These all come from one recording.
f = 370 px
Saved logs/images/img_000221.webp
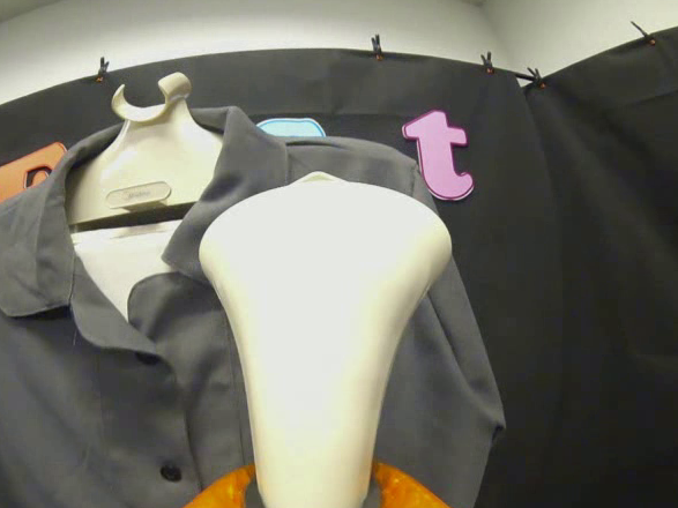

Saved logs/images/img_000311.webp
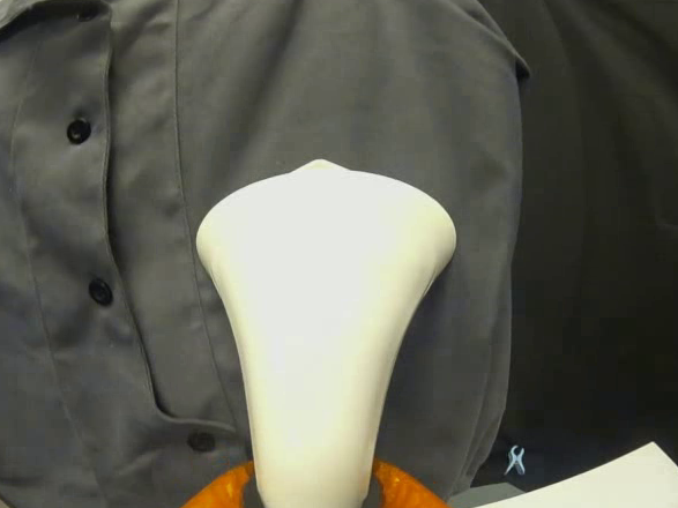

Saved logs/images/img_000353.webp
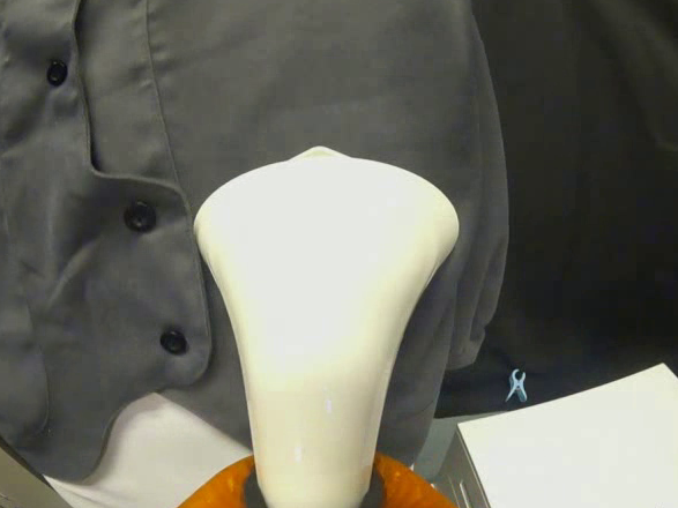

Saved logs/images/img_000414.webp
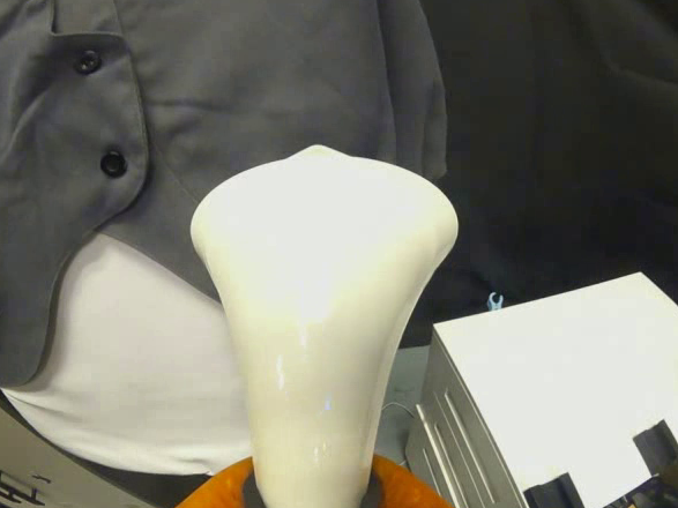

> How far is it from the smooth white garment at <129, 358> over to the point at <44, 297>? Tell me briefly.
My estimate is 8.1 cm.
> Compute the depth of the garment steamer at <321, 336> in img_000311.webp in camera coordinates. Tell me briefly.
Looks like 10.9 cm.
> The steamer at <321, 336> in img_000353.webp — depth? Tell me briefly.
The depth is 10.9 cm.
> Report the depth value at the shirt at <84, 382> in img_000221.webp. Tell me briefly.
19.1 cm, roughly.
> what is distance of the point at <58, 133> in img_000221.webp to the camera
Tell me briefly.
Roughly 77.5 cm from the viewpoint.
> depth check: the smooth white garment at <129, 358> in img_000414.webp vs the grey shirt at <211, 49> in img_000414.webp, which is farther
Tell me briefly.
The smooth white garment.
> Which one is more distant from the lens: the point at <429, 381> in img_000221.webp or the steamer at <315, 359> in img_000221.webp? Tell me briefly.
The point at <429, 381> in img_000221.webp lies farther out.
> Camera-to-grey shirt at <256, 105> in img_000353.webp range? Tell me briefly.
Estimated at 17.1 cm.
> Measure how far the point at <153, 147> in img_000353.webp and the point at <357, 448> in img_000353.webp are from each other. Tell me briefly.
They're about 17.2 cm apart.
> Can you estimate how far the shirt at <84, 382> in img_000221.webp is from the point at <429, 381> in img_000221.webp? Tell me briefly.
Just about 23.0 cm.
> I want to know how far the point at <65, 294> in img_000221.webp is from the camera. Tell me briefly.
Maybe 18.8 cm.
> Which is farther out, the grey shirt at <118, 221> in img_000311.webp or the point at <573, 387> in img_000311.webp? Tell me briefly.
The point at <573, 387> in img_000311.webp is deeper.
